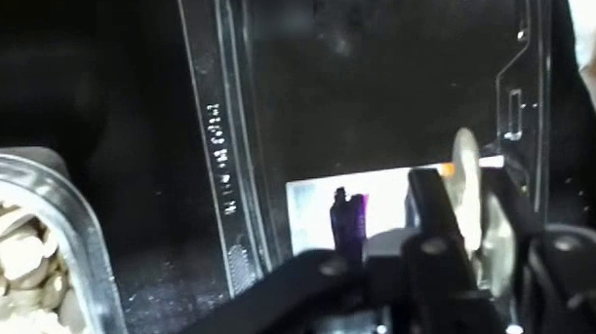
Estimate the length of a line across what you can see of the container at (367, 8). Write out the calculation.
True size: about 14.0 cm
Edges: (199, 113), (548, 50)
Apparent size = sqrt((548 - 199)^2 + (113 - 50)^2) = 355 px
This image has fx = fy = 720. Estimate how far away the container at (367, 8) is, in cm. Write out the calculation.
Depth = focal length * true size / apparent size = 720 * 14.0 / 355 = 28.4 cm
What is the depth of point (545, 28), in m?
0.28
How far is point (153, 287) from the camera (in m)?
0.31
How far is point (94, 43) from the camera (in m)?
0.26
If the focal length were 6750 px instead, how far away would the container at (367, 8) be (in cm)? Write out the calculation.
Depth = focal length * true size / apparent size = 6750 * 14.0 / 355 = 266.2 cm
